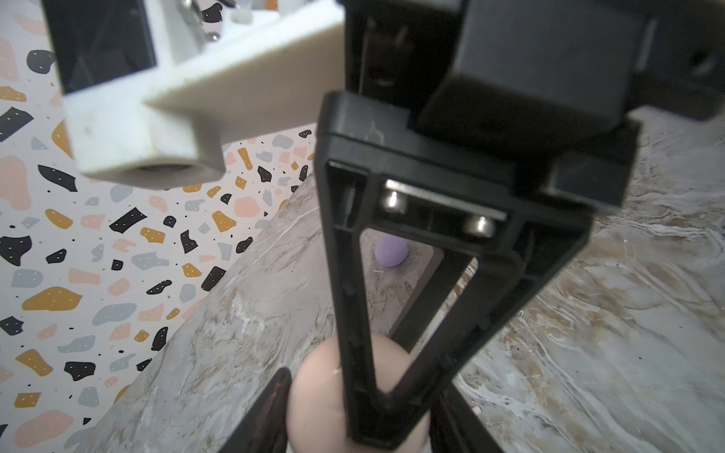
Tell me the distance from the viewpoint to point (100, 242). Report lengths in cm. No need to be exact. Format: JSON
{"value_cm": 46}
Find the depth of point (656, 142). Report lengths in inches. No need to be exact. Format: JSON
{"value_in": 11}
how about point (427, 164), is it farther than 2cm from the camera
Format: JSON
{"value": true}
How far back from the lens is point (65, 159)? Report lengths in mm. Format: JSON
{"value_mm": 419}
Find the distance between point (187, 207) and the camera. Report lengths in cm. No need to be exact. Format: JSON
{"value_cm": 55}
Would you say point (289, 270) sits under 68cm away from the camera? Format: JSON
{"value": true}
